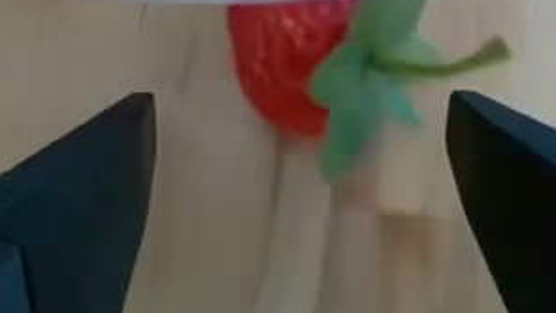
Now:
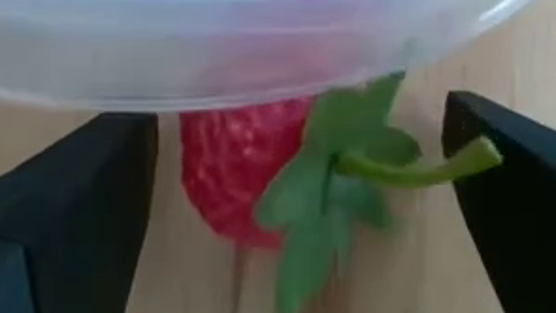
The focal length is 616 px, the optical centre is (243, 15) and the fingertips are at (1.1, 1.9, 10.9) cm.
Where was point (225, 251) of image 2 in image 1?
[267, 143]
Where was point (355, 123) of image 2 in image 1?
[388, 26]
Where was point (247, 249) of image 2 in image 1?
[289, 137]
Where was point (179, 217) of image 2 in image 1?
[229, 110]
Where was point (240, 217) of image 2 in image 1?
[288, 103]
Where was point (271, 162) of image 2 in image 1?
[319, 54]
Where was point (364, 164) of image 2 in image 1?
[397, 62]
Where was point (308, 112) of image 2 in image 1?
[349, 11]
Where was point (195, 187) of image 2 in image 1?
[248, 79]
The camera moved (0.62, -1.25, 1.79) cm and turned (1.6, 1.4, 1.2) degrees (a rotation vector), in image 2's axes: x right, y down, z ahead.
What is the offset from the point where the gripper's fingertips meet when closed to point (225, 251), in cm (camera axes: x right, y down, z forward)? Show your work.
Same point in image 1: (267, 143)
Lens distortion: small
Without the rotation = (267, 143) rotated by (-1.6, -1.4, -1.2) degrees = (255, 161)
Disparity in y = 161 - 251 = -90 px
Pixels from centre = 161 - 15 = 146 px
Depth = (focal length * move down - pixels from centre * move ahead) / disparity = (616 * (-1.25) - 146 * 1.79) / (-90) = (-770 - 261.34) / (-90) = -1031.34 / (-90) = 11.5 cm
Right of the camera = (x - centre x) * depth / focal length = (225 - 243) * 11.5 / 616 = -0.3 cm
Down from the camera = (y - centre y) * depth / focal length = (251 - 15) * 11.5 / 616 = 4.4 cm
From the fingertips = (right, down, depth) - fingertips = (-0.3, 4.4, 11.5) - (1.1, 1.9, 10.9) = (-1.4, 2.5, 0.6) cm
Would the fingertips close on that exact spot? no
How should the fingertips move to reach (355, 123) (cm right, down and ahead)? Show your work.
Same point in image 1: (388, 26)
Lens distortion: small
Without the rotation = (388, 26) rotated by (-1.6, -1.4, -1.2) degrees = (373, 40)
Disparity in y = 40 - 123 = -83 px
Pixels from centre = 40 - 15 = 25 px
Depth = (focal length * move down - pixels from centre * move ahead) / disparity = (616 * (-1.25) - 25 * 1.79) / (-83) = (-770 - 44.75) / (-83) = -814.75 / (-83) = 9.8 cm
Right of the camera = (x - centre x) * depth / focal length = (355 - 243) * 9.8 / 616 = 1.8 cm
Down from the camera = (y - centre y) * depth / focal length = (123 - 15) * 9.8 / 616 = 1.7 cm
From the fingertips = (right, down, depth) - fingertips = (1.8, 1.7, 9.8) - (1.1, 1.9, 10.9) = (0.7, -0.2, -1.1) cm
Would the fingertips close on that exact spot? yes
